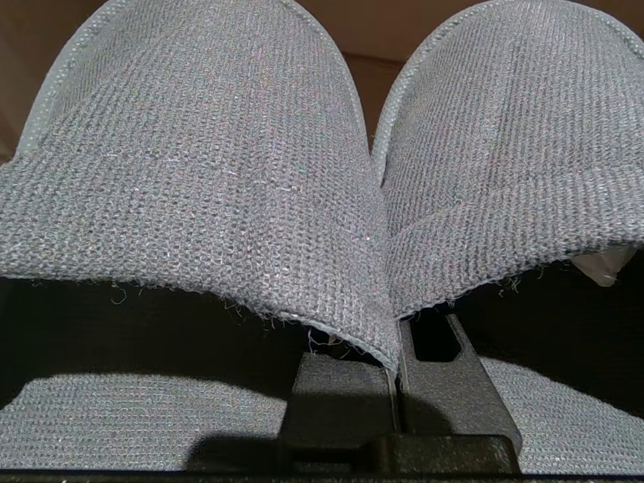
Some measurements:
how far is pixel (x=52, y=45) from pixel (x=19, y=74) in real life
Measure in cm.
~9.5 cm
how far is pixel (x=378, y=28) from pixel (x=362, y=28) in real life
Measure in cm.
~3.8 cm
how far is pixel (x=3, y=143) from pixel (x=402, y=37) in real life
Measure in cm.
~85.2 cm
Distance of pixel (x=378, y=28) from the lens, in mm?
~1021 mm
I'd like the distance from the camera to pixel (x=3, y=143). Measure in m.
~0.760 m
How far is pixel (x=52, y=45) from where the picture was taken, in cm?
~74.9 cm
